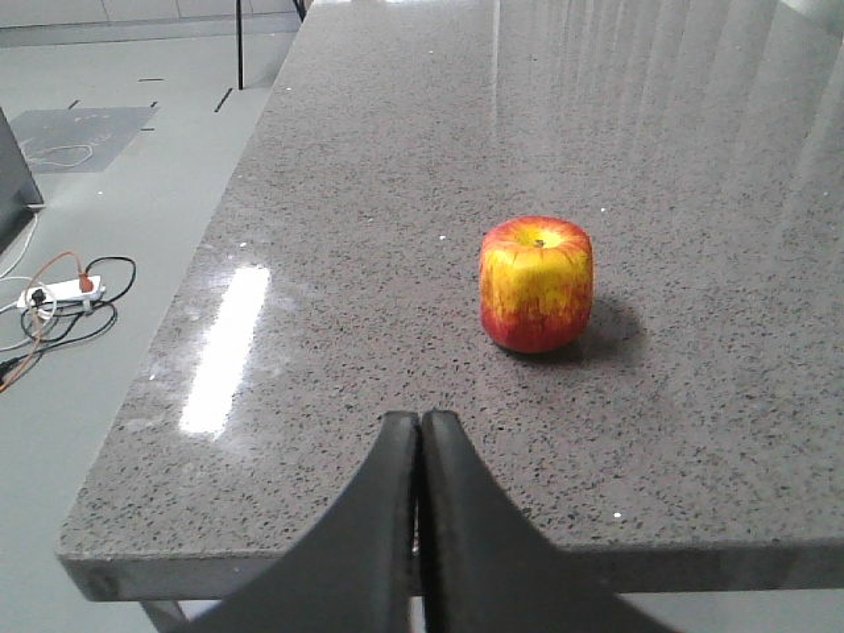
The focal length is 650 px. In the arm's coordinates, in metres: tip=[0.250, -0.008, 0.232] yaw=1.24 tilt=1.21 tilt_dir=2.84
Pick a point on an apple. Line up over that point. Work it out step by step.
Apple: pixel (536, 284)
Where the gripper would land: below the image
Gap right in the image ~ 0.056 m
Gap up in the image ~ 0.188 m
Image right, in the arm's axes = (cos(yaw), sin(yaw)) = (cos(1.24), sin(1.24)) = (0.325, 0.946)
Image up, in the arm's axes = (-sin(yaw), cos(yaw)) = (-0.946, 0.325)
Move = gap right * image right + gap up * image up = 0.056 * (0.325, 0.946) + 0.188 * (-0.946, 0.325) = (-0.160, 0.114) m
Goal = tip + move = (0.250, -0.008) + (-0.160, 0.114) = (0.090, 0.106) m
Length of the move = sqrt((-0.160)**2 + 0.114**2) = 0.196 m
Lined up already (within 0.02 m)? 0.196 >= 0.02, so no
